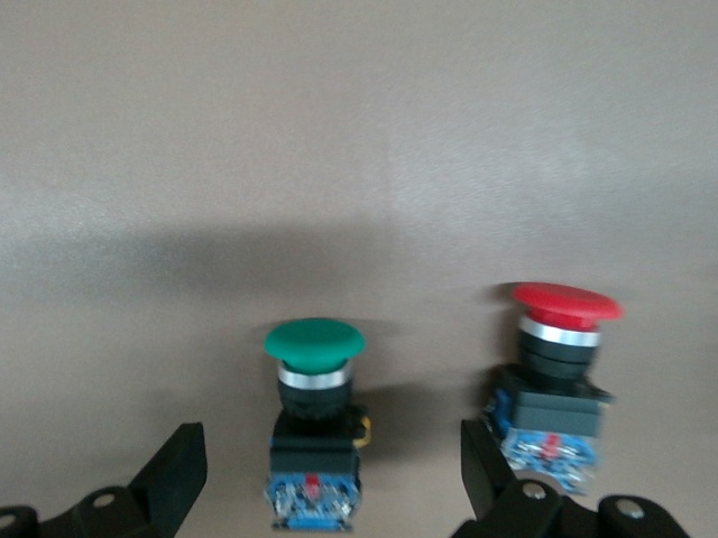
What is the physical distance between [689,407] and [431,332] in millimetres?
121

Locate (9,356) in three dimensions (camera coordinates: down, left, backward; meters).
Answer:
(0.038, 0.154, -0.188)

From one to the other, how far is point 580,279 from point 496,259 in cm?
3.7

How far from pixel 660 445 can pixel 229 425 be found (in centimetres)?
19.3

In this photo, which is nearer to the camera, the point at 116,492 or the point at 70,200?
the point at 116,492

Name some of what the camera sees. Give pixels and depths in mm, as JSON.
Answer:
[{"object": "green button", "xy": [316, 421], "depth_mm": 165}, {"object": "red-capped button", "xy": [559, 369], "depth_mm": 162}]

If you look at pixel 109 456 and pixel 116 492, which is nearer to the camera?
pixel 116 492

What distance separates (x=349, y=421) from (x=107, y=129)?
0.154 metres

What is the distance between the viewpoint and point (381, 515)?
7.79 inches

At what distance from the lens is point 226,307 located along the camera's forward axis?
0.185 m

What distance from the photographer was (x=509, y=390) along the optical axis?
17.0 cm

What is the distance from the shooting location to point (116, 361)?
188 mm

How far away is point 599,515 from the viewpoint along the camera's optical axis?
0.097 metres

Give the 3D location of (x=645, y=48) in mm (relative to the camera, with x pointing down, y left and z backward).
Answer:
(-89, -113, -171)

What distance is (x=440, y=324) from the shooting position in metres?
0.186

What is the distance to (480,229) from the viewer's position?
7.10 inches

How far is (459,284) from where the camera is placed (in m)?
0.183
